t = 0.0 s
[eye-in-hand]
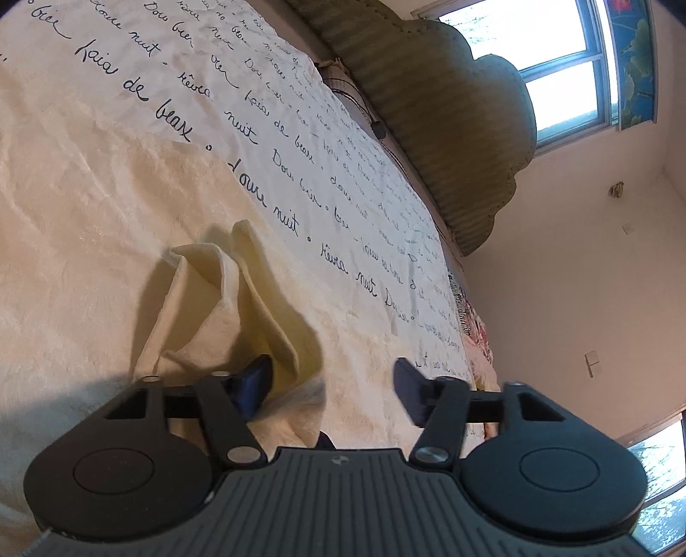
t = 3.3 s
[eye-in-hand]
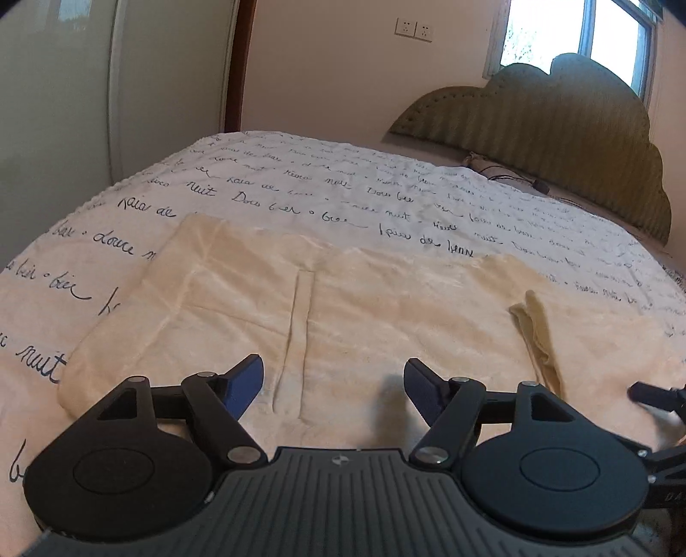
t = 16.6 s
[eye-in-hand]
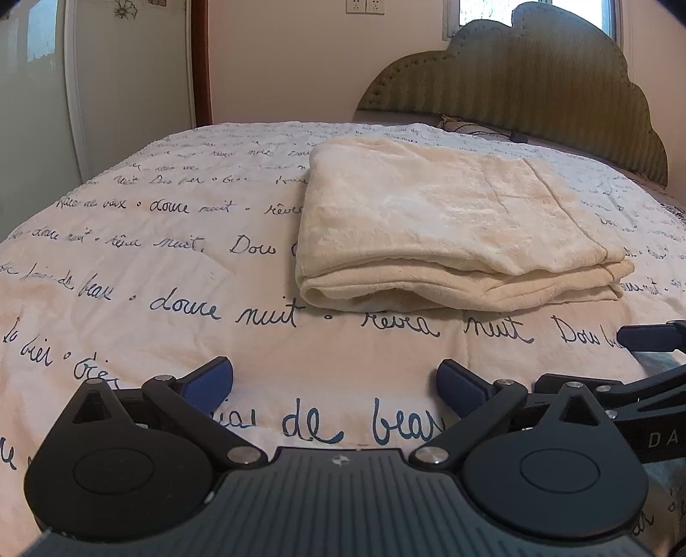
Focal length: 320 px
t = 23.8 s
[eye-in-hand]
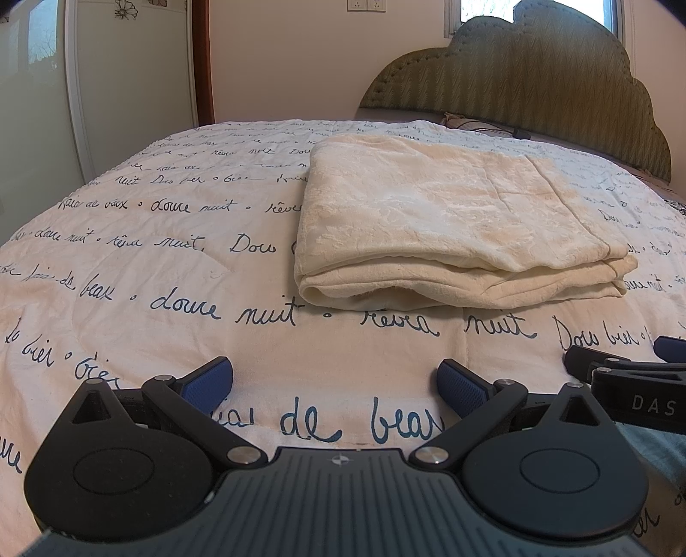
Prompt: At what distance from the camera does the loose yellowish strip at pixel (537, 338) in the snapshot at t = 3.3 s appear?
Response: roughly 20.7 centimeters

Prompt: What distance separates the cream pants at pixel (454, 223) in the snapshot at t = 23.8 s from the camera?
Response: roughly 19.6 centimeters

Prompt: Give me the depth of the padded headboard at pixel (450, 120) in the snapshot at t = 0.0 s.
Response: roughly 135.9 centimeters

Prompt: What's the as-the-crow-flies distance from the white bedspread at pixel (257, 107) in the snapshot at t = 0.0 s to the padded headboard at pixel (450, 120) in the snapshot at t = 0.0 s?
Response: roughly 140.4 centimeters

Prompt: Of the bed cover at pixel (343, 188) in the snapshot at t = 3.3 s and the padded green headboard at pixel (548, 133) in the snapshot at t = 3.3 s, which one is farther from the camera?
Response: the padded green headboard

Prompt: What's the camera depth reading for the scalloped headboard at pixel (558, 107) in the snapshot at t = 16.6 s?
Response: roughly 112.5 centimeters

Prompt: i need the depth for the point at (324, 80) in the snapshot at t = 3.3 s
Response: roughly 123.2 centimeters

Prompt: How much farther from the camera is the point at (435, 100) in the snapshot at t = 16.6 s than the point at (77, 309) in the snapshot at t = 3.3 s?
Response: 104.5 centimeters

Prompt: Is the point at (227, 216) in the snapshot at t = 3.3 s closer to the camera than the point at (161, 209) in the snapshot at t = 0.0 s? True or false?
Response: false

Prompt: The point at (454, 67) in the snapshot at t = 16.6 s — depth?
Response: roughly 109.9 centimeters

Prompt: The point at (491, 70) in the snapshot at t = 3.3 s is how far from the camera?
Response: roughly 111.0 centimeters

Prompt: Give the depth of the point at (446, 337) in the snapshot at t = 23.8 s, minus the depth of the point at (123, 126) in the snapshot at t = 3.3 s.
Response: -48.4 centimeters

